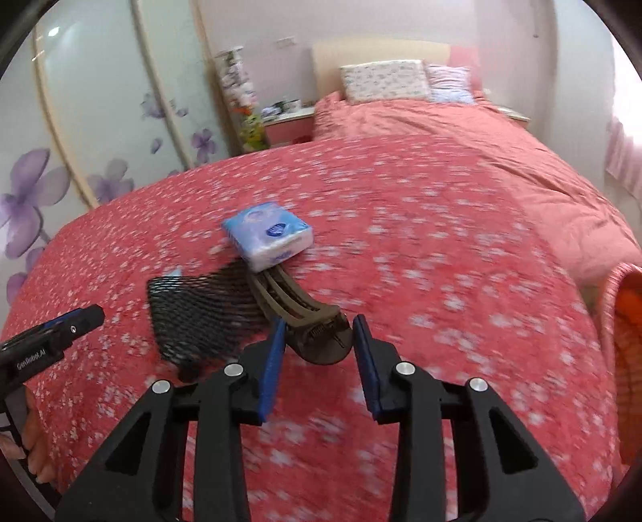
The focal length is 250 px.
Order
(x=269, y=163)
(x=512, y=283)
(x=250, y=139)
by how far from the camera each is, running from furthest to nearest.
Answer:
(x=250, y=139) > (x=269, y=163) > (x=512, y=283)

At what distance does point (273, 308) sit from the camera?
143 mm

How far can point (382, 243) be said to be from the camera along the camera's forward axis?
7.58 inches

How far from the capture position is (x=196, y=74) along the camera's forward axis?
1.321 m

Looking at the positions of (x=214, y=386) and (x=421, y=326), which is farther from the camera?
(x=421, y=326)

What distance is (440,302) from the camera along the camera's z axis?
148 millimetres

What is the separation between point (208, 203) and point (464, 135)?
1.262 metres

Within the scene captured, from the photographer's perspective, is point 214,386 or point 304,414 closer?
point 214,386

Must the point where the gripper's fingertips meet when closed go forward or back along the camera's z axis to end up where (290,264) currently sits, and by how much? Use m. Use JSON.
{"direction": "forward", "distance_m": 0.064}

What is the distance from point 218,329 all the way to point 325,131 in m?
1.301

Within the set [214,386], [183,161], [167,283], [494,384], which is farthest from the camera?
[183,161]

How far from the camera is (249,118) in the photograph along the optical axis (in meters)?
1.763

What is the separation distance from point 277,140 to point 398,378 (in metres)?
2.001

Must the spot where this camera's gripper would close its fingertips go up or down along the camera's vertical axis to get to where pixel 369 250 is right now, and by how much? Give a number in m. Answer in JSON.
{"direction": "up", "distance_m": 0.045}

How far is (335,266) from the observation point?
18.4cm

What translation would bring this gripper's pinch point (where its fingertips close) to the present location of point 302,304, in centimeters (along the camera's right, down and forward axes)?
(-1.2, -1.2, 1.1)

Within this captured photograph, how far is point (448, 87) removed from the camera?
1425 mm

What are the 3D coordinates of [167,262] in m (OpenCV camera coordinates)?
(-0.159, 0.001, 0.220)

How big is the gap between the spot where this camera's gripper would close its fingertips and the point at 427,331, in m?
0.063

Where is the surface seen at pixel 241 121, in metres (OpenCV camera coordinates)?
(-0.700, -1.214, 1.826)

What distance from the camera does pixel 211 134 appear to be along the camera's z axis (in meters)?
1.659

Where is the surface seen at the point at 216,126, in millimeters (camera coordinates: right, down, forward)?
(-885, -1137, 1729)

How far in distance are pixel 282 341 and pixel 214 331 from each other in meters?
0.068

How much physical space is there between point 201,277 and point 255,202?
11.1 cm

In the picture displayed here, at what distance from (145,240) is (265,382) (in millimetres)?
290

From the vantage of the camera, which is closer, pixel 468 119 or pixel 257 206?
pixel 257 206

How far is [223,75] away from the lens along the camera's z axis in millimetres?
1470
